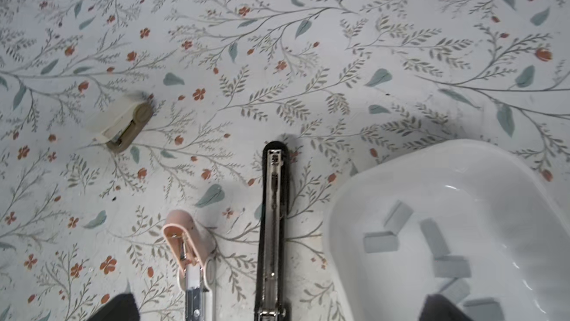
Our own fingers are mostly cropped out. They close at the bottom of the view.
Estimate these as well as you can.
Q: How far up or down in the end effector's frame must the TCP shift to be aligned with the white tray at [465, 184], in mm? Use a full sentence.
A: The up/down move of the end effector in its own frame that lines it up with the white tray at [465, 184] is 62 millimetres down.
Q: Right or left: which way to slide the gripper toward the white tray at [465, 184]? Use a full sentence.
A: In this image, the white tray at [465, 184] sits on the gripper's right.
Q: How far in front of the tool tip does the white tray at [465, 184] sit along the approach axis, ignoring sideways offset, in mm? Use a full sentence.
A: In the gripper's forward direction, the gap from the tips to the white tray at [465, 184] measures 156 millimetres.
